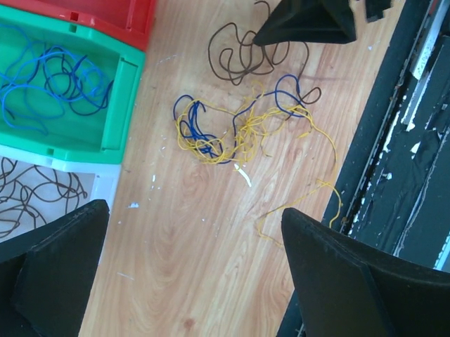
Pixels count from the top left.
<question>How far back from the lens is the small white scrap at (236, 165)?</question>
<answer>362mm.</answer>
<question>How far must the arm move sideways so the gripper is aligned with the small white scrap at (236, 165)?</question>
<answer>47mm to the right.</answer>
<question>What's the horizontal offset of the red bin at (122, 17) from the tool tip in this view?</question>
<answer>78mm to the left.</answer>
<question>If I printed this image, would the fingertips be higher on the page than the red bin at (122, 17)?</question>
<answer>No.</answer>
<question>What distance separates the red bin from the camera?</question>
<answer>309mm.</answer>
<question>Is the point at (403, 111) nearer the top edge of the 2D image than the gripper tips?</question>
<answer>Yes.</answer>
